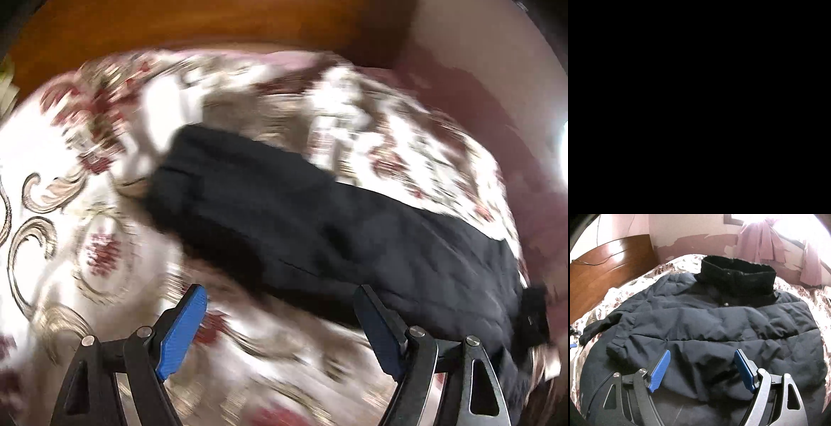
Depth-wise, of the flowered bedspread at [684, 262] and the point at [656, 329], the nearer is the point at [656, 329].
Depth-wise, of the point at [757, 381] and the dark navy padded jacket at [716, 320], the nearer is the point at [757, 381].
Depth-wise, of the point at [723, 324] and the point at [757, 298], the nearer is the point at [723, 324].
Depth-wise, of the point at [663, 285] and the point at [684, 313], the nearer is the point at [684, 313].
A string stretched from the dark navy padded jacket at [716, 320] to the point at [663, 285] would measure 7.9 inches.
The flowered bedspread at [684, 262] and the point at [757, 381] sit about 27.9 inches from each other.
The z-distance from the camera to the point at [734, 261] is 10.1 inches.
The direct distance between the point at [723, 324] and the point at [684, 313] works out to 2.9 inches.
